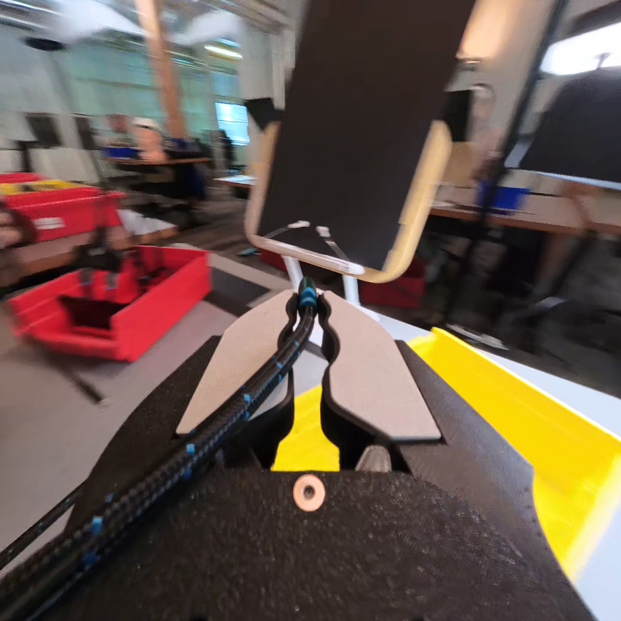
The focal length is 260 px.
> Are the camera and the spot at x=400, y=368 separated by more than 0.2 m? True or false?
false
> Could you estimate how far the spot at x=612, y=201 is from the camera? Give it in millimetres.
1437 mm
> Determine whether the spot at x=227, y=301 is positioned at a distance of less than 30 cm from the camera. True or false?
false
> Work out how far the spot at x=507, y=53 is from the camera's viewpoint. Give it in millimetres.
4254 mm
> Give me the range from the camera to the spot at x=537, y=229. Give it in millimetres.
1220 mm
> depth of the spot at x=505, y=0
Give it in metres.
4.040 m
